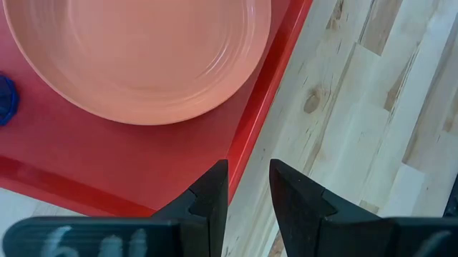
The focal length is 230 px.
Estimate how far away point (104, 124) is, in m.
0.251
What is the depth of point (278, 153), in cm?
28.9
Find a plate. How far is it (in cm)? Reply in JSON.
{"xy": [147, 60], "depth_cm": 25.9}
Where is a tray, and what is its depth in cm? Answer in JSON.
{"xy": [105, 168], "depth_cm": 25.1}
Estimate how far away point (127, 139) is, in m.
0.255
